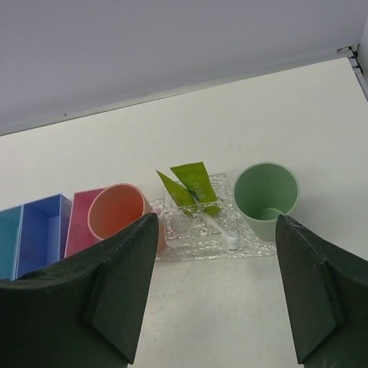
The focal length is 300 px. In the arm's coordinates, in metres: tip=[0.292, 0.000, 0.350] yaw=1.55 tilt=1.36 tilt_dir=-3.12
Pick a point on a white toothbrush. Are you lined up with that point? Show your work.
White toothbrush: at (222, 228)
Spot straight below the gripper: (265, 302)
Error right in the picture ≈ -0.065 m
Error up in the picture ≈ 0.120 m
Picture right, in the arm's axes = (cos(yaw), sin(yaw)) = (cos(1.55), sin(1.55)) = (0.021, 1.000)
Picture up, in the arm's axes = (-sin(yaw), cos(yaw)) = (-1.000, 0.021)
Move = error right * picture right + error up * picture up = -0.065 * (0.021, 1.000) + 0.120 * (-1.000, 0.021) = (-0.121, -0.062) m
Goal = tip + move = (0.292, 0.000) + (-0.121, -0.062) = (0.171, -0.062) m
Distance to move = sqrt((-0.121)^2 + (-0.062)^2) = 0.136 m
Lined up (within 0.02 m)? 0.136 >= 0.02, so no
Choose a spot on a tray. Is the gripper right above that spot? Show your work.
Tray: at (208, 249)
Spot straight below the gripper: (265, 302)
Error right in the picture ≈ -0.090 m
Error up in the picture ≈ 0.086 m
Picture right, in the arm's axes = (cos(yaw), sin(yaw)) = (cos(1.55), sin(1.55)) = (0.021, 1.000)
Picture up, in the arm's axes = (-sin(yaw), cos(yaw)) = (-1.000, 0.021)
Move = error right * picture right + error up * picture up = -0.090 * (0.021, 1.000) + 0.086 * (-1.000, 0.021) = (-0.088, -0.088) m
Goal = tip + move = (0.292, 0.000) + (-0.088, -0.088) = (0.204, -0.088) m
Distance to move = sqrt((-0.088)^2 + (-0.088)^2) = 0.124 m
Lined up (within 0.02 m)? 0.124 >= 0.02, so no
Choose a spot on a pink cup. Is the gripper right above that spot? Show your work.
Pink cup: at (117, 214)
Spot straight below the gripper: (265, 302)
Error right in the picture ≈ -0.219 m
Error up in the picture ≈ 0.127 m
Picture right, in the arm's axes = (cos(yaw), sin(yaw)) = (cos(1.55), sin(1.55)) = (0.021, 1.000)
Picture up, in the arm's axes = (-sin(yaw), cos(yaw)) = (-1.000, 0.021)
Move = error right * picture right + error up * picture up = -0.219 * (0.021, 1.000) + 0.127 * (-1.000, 0.021) = (-0.132, -0.216) m
Goal = tip + move = (0.292, 0.000) + (-0.132, -0.216) = (0.160, -0.216) m
Distance to move = sqrt((-0.132)^2 + (-0.216)^2) = 0.253 m
Lined up (within 0.02 m)? 0.253 >= 0.02, so no
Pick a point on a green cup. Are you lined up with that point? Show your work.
Green cup: at (267, 198)
Spot straight below the gripper: (265, 302)
Error right in the picture ≈ 0.016 m
Error up in the picture ≈ 0.153 m
Picture right, in the arm's axes = (cos(yaw), sin(yaw)) = (cos(1.55), sin(1.55)) = (0.021, 1.000)
Picture up, in the arm's axes = (-sin(yaw), cos(yaw)) = (-1.000, 0.021)
Move = error right * picture right + error up * picture up = 0.016 * (0.021, 1.000) + 0.153 * (-1.000, 0.021) = (-0.153, 0.019) m
Goal = tip + move = (0.292, 0.000) + (-0.153, 0.019) = (0.139, 0.019) m
Distance to move = sqrt((-0.153)^2 + 0.019^2) = 0.154 m
Lined up (within 0.02 m)? 0.154 >= 0.02, so no
